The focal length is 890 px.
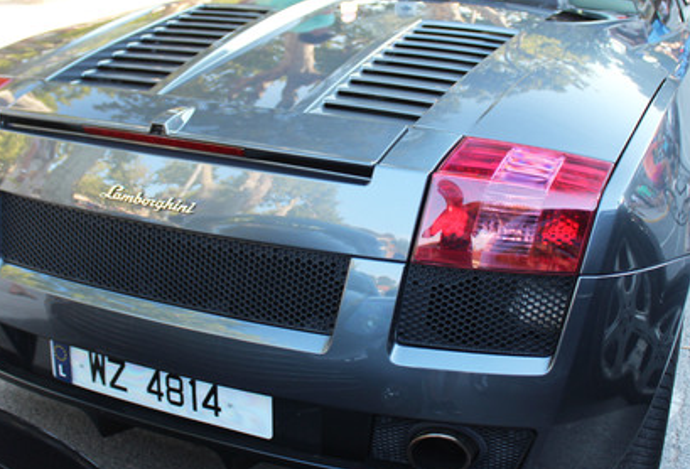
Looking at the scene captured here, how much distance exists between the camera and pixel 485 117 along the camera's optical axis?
1.98 metres

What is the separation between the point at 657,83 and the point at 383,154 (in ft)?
3.14

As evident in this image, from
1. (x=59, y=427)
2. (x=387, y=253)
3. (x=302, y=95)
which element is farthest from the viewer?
(x=59, y=427)

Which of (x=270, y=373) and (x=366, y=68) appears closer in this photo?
(x=270, y=373)

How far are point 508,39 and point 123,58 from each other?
1084mm

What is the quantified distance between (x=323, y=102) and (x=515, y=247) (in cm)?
59

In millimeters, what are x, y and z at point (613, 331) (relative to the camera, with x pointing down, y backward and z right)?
(196, -1807, 542)

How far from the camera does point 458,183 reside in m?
1.77

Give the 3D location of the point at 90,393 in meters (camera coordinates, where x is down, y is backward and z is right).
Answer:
(0.37, -2.08, -0.59)

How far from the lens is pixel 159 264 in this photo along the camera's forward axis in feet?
6.30

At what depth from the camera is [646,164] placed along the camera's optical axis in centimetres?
196

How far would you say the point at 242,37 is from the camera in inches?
99.5

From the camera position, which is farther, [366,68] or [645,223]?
[366,68]

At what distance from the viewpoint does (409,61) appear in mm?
2326

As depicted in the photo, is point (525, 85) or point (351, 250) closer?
point (351, 250)

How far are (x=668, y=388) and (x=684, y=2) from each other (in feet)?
6.15

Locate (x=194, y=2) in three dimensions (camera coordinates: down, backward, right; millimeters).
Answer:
(-802, -3069, -519)

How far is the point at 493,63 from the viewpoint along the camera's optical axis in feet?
7.59

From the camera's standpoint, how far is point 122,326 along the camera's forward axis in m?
1.93

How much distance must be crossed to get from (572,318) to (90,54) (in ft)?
4.96

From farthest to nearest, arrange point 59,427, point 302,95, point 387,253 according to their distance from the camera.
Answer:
1. point 59,427
2. point 302,95
3. point 387,253

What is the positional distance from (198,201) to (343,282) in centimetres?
35

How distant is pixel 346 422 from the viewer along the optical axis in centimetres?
184
